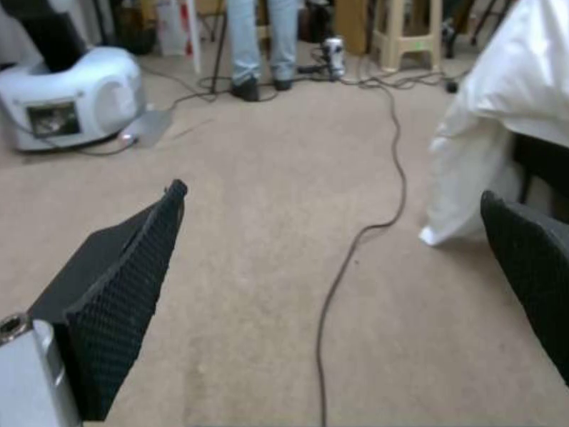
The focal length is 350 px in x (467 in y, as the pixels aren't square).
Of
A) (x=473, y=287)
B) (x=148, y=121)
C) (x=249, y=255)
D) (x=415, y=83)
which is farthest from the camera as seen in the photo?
(x=415, y=83)

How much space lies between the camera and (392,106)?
1.686 metres

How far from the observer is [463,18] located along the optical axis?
2.238 metres

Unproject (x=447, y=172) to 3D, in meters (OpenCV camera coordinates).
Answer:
(0.397, -0.075, 0.827)

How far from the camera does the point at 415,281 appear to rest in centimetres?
79.5

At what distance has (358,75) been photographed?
6.811 feet

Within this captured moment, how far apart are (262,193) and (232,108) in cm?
73.6

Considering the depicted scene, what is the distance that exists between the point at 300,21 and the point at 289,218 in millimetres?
2220

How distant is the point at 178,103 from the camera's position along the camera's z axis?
1.903 metres

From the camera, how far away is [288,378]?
0.648 m

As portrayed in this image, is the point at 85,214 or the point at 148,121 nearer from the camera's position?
the point at 85,214

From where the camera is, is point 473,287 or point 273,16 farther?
point 273,16

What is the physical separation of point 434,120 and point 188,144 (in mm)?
1071

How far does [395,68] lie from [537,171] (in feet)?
5.121

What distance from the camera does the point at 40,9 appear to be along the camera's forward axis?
1.320 m

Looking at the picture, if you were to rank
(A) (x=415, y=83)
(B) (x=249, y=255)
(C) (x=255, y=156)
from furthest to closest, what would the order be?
(A) (x=415, y=83), (C) (x=255, y=156), (B) (x=249, y=255)

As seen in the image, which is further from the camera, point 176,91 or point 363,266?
point 176,91

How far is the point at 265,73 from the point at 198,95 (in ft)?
1.500

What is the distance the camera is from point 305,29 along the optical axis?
287.8cm

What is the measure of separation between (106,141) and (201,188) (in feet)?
2.065

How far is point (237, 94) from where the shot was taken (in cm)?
187.8

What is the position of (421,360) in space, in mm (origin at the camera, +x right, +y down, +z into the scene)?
(257, 207, 641)

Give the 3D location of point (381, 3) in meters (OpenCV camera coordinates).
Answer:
(0.632, -1.025, 2.223)
